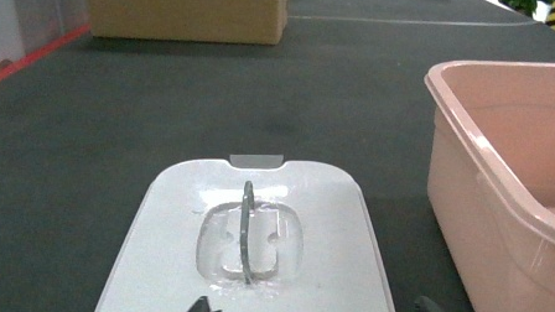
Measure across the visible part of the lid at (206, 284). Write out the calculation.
Physical span ≈ 23.3 cm
Endpoints: (105, 284), (387, 284)
Apparent span = 387 − 105 = 282 px
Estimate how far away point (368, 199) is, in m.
0.557
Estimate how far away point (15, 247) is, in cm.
47.8
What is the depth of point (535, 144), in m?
0.525
